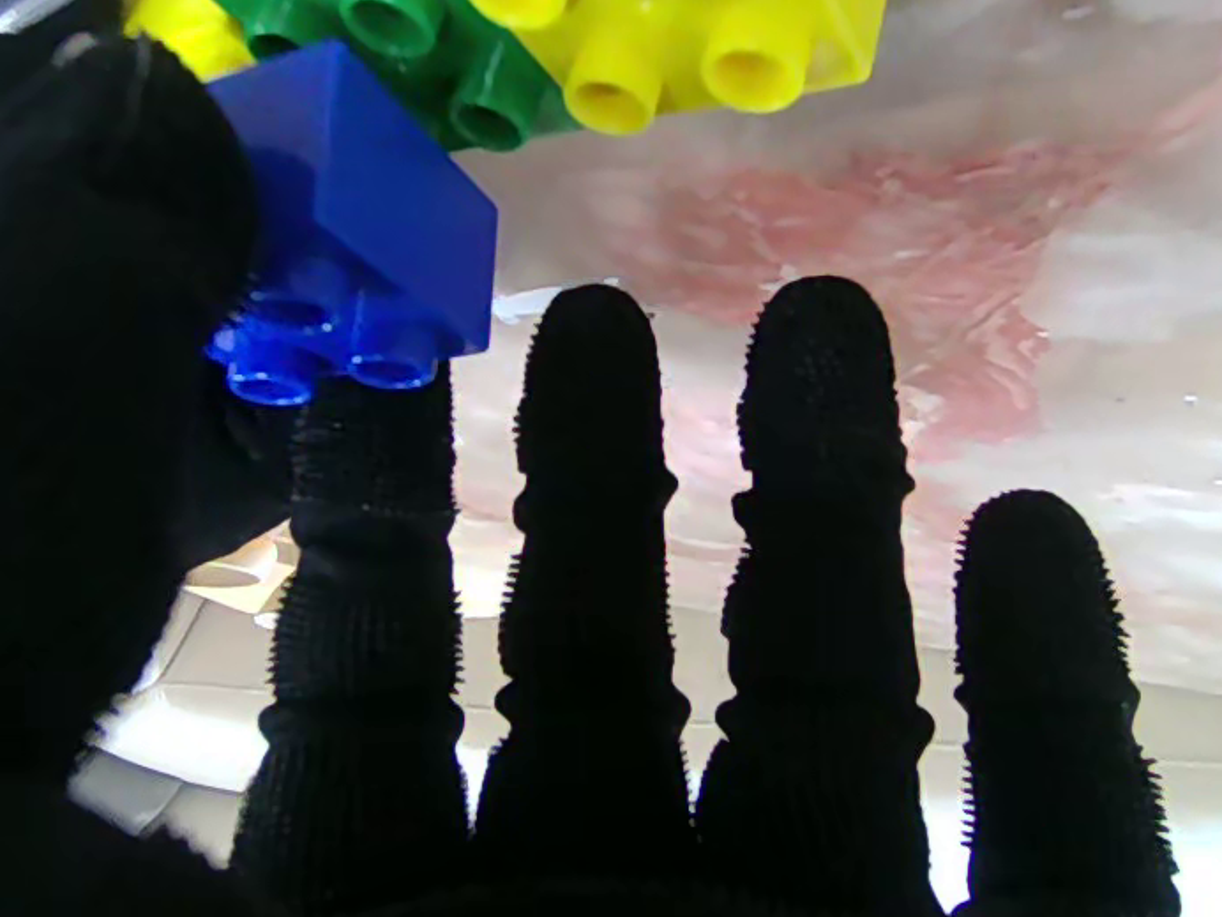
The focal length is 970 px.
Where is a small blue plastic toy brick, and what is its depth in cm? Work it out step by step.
Pixel: (371, 276)
Edges: (352, 377), (354, 56)
Size in the image = √((354 − 352)² + (377 − 56)²) = 321 px
Actual size ≈ 3.5 cm
Distance from the camera = focal length × actual size / size in the image = 970 × 3.5 / 321 = 10.6 cm
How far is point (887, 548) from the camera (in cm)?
12.8
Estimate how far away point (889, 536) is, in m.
0.129
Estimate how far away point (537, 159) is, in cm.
15.3
